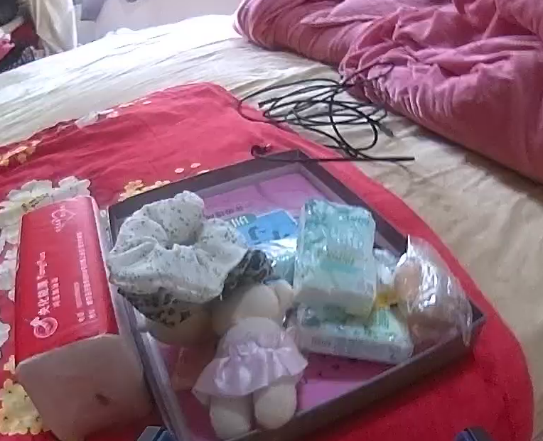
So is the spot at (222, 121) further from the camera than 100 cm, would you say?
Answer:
No
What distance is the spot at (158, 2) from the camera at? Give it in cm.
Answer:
272 cm
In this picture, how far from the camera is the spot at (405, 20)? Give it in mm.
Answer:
726 mm
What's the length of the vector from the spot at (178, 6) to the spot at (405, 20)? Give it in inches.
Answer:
100 in
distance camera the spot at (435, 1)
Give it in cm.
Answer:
93 cm
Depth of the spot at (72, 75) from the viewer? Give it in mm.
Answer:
1235 mm
